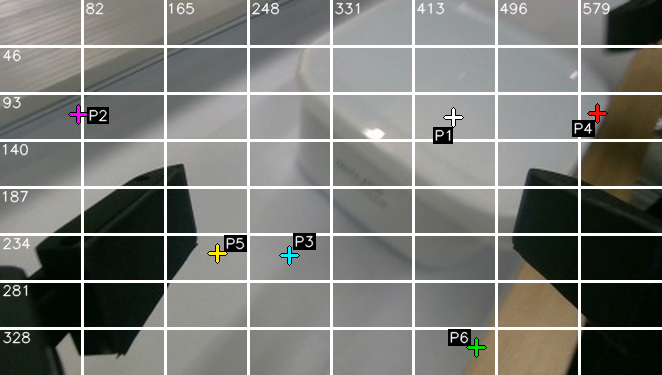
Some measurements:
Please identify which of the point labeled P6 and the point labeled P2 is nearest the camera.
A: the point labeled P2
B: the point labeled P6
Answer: B
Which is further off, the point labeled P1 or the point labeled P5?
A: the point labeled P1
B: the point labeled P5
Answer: B
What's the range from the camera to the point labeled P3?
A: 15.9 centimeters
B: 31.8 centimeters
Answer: A
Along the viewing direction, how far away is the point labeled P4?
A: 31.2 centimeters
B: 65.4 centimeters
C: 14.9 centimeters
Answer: C
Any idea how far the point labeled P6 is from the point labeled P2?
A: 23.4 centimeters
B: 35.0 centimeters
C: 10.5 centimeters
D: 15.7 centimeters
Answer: A
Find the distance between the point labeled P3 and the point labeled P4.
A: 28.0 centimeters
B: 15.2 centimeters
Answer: B
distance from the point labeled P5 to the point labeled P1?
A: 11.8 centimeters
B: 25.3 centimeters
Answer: A
